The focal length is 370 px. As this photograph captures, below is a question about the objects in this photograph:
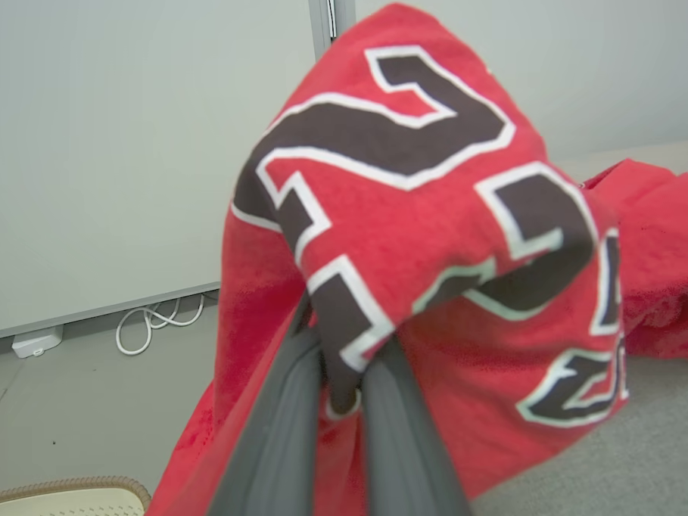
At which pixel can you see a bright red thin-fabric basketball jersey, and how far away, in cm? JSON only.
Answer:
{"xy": [406, 187], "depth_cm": 6.7}

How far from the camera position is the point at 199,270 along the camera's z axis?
81.9cm

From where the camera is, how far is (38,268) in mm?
723

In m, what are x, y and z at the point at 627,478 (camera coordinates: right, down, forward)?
(0.150, 0.117, 0.188)

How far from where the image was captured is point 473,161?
0.228 feet

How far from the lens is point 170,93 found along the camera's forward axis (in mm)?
623

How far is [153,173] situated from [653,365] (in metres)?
0.753

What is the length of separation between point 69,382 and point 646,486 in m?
0.914

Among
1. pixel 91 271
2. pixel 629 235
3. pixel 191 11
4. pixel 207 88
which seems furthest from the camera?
pixel 91 271

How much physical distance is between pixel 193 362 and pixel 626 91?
1135 millimetres

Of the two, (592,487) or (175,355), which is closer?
(592,487)

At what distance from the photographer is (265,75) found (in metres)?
0.645

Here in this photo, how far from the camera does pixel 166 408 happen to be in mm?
666

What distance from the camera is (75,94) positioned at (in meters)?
0.587

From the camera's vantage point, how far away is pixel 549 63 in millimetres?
749

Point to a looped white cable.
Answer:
[154,323]

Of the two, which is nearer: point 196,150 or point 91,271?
point 196,150

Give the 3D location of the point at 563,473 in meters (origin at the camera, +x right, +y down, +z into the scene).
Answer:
(0.119, 0.117, 0.194)

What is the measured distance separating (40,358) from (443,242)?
40.72 inches
